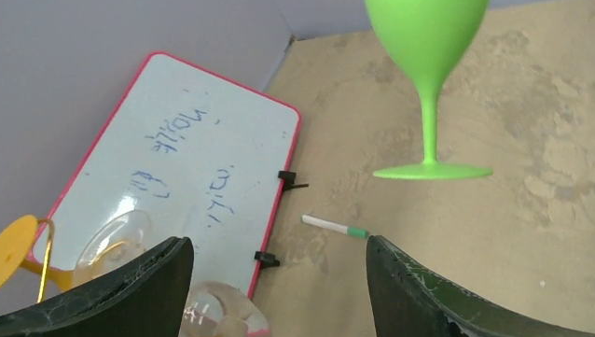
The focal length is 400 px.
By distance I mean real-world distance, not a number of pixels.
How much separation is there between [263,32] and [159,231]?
595mm

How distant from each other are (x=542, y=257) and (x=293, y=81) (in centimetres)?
62.9

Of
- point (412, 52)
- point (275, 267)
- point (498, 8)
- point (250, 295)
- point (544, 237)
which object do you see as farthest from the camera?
point (498, 8)

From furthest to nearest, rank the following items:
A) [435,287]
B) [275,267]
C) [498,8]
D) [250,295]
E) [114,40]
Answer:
[498,8] → [114,40] → [275,267] → [250,295] → [435,287]

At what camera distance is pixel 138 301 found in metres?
0.096

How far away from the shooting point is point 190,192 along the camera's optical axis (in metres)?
0.621

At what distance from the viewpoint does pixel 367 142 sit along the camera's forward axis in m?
0.699

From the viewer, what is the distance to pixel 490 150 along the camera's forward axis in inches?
22.59

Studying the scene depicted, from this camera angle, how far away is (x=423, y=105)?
0.264 m

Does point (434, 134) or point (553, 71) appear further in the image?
point (553, 71)

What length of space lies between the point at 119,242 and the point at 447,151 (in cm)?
48.7

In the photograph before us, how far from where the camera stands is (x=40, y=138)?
0.591m

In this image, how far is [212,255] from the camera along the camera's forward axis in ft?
1.923

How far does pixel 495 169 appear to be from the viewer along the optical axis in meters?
0.554

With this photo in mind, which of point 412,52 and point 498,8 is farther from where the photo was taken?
point 498,8

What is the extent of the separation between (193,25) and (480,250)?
665 mm

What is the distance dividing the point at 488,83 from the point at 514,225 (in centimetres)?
26.6

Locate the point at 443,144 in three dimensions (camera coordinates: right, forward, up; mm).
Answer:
(226, 621, 37)

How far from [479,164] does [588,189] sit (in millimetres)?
134

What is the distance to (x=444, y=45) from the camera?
0.790 feet

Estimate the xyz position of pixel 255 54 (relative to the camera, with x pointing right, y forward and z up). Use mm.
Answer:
(-99, 962, 271)

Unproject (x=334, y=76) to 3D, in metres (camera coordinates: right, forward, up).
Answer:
(0.079, 0.865, 0.198)

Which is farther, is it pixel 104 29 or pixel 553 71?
pixel 104 29
